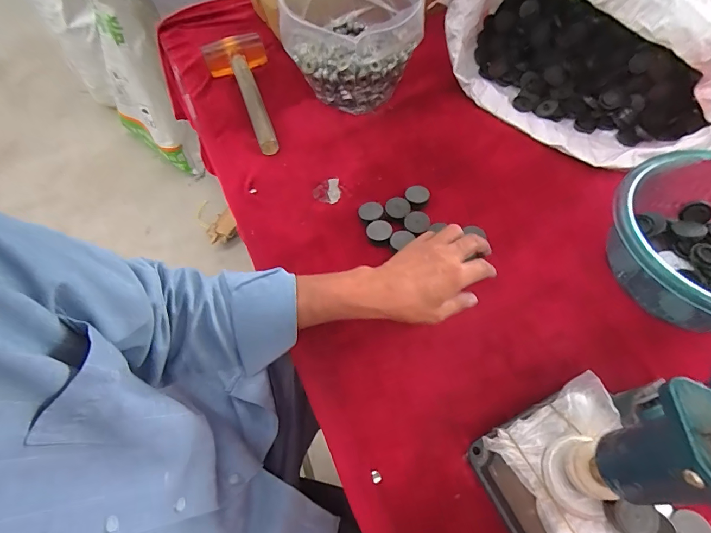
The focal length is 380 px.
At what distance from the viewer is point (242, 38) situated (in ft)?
2.295

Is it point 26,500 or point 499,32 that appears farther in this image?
point 499,32

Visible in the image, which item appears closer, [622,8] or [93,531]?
[93,531]

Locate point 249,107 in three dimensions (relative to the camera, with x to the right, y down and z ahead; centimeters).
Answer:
(-18.0, -27.0, 64.0)

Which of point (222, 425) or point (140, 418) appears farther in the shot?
point (222, 425)

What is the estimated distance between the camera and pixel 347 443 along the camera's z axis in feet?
1.240

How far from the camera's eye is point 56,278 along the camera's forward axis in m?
0.251

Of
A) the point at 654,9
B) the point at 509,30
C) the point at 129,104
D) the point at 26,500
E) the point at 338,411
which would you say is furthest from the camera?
the point at 129,104

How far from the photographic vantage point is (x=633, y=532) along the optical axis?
0.278 m

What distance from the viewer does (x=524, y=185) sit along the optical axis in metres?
0.525

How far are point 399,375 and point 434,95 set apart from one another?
488 mm

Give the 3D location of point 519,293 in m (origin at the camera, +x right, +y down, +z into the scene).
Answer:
(0.196, 0.032, 0.450)

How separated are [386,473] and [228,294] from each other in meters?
0.231

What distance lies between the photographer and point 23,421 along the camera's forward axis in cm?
22.4

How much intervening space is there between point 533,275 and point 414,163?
226mm

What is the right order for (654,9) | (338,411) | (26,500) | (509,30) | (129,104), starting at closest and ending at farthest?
(26,500)
(338,411)
(654,9)
(509,30)
(129,104)

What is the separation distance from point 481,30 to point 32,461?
815 mm

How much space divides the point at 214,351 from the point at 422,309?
21.3 centimetres

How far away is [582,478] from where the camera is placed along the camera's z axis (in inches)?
11.01

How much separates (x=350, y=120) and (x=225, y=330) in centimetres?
41.6

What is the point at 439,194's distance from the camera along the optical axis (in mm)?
521

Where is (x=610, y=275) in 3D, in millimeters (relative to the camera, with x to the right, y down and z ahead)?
(309, 11, 457)

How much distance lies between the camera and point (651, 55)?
22.12 inches
